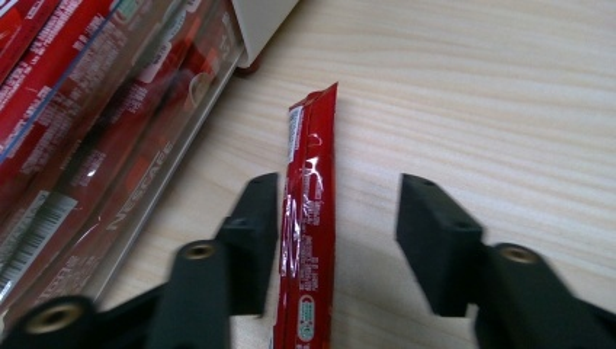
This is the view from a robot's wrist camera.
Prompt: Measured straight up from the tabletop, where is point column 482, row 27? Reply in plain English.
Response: Relative to the tabletop, the height of point column 482, row 27 is 0.0 inches.

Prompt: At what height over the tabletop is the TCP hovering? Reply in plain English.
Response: The tool tip's height over the tabletop is 0.9 inches.

